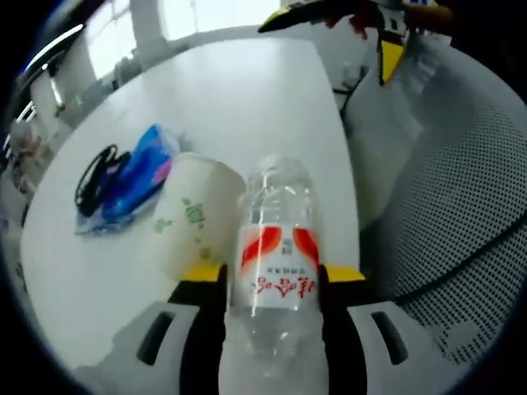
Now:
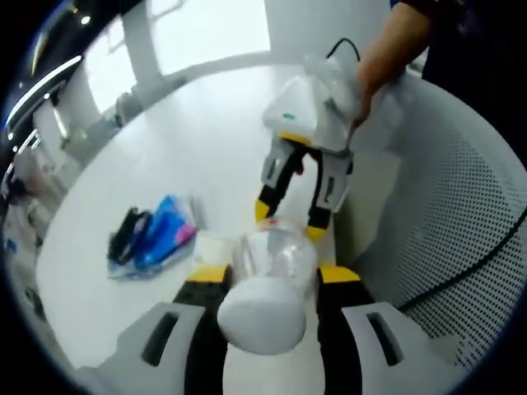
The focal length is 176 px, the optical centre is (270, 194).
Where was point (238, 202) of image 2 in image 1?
[237, 143]
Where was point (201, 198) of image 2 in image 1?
[193, 142]
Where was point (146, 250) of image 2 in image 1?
[118, 195]
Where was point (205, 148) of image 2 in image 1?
[204, 96]
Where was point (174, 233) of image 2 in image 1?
[154, 172]
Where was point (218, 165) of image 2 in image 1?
[217, 110]
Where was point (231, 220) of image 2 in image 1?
[227, 162]
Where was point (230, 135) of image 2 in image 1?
[233, 86]
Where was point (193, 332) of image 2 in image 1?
on the gripper
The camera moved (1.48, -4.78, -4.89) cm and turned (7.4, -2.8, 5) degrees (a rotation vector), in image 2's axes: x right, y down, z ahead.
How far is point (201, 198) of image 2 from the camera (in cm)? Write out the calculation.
Same point in image 1: (193, 142)
Lens distortion: too large to triangulate
Depth by eye ≈ 30.1 cm
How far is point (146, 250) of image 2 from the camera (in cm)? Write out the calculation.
Same point in image 1: (118, 195)
Lens distortion: too large to triangulate
Depth by eye ≈ 20.7 cm
